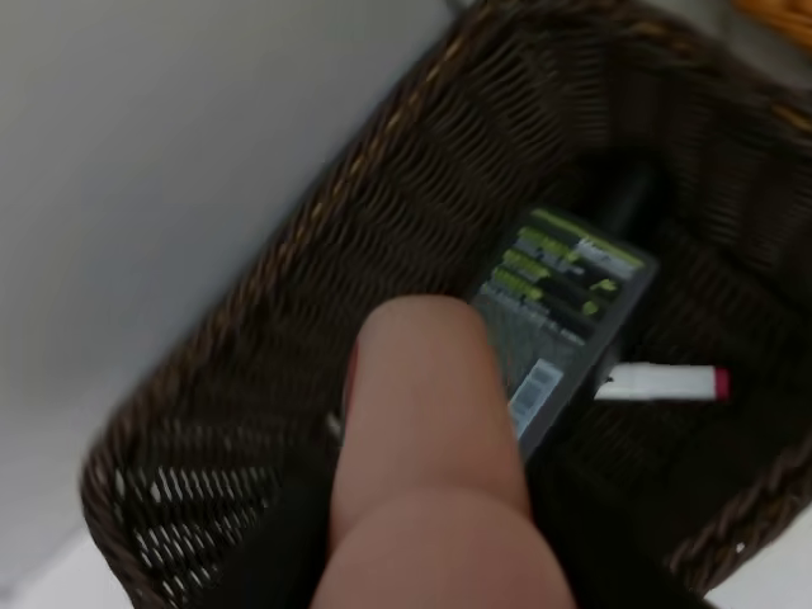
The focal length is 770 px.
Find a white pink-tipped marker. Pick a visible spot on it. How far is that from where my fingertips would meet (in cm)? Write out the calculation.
Where the fingertips would meet: at (434, 497), depth ≈ 12.4 cm
White pink-tipped marker: at (661, 382), depth ≈ 31.6 cm
Forward = object depth - fingertip depth = 31.6 - 12.4 = 19.2 cm
Right of the fingertips ≈ 9.8 cm
Down from the fingertips ≈ 0.0 cm
Straight-line distance = √(forward² + right² + down²) = √(19.2² + 9.8² + 0.0²) = 21.6 cm
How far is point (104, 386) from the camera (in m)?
0.332
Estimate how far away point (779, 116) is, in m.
0.245
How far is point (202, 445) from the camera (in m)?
0.348
